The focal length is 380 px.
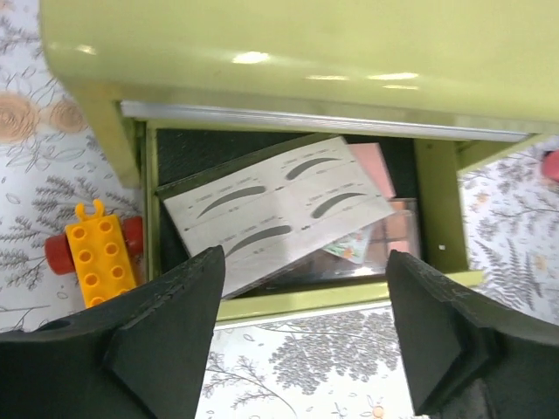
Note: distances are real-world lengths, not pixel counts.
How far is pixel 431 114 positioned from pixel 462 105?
16mm

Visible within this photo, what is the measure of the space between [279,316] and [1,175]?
0.723 feet

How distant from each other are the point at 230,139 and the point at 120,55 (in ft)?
0.523

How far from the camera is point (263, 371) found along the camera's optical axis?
292 mm

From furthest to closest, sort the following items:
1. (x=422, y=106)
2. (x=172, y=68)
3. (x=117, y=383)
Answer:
(x=422, y=106), (x=172, y=68), (x=117, y=383)

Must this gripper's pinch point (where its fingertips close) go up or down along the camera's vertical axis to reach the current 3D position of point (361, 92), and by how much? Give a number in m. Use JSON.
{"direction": "up", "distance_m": 0.071}

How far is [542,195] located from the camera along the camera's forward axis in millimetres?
400

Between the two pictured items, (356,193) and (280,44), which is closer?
(280,44)

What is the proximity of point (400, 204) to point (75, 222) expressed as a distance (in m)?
0.255

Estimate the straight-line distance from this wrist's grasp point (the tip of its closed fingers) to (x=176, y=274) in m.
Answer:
0.054

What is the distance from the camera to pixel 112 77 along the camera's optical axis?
0.470 ft

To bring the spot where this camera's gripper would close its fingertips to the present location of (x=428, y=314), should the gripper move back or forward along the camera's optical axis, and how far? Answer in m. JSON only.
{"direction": "back", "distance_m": 0.048}

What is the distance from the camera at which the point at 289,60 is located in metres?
0.149

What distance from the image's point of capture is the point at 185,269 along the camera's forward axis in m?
0.117

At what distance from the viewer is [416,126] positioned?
8.10 inches

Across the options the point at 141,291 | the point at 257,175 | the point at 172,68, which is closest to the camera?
the point at 141,291

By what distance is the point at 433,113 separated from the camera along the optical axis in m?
0.183

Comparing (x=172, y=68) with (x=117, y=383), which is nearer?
(x=117, y=383)

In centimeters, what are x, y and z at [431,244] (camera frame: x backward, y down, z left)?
(-32.4, 3.2, -13.6)

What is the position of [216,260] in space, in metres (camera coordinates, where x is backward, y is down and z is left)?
(-0.139, 0.019, 0.023)

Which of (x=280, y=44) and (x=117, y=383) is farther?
(x=280, y=44)

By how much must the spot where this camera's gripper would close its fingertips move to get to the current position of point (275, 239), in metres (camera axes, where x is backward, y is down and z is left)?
(-0.110, 0.000, 0.013)

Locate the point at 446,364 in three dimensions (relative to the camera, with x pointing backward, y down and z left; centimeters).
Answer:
(-8.7, 3.8, -4.1)

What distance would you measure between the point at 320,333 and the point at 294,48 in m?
0.233

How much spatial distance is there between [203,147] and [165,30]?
0.155 m

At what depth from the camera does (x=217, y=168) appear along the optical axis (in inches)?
11.05

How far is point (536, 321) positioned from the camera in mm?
76
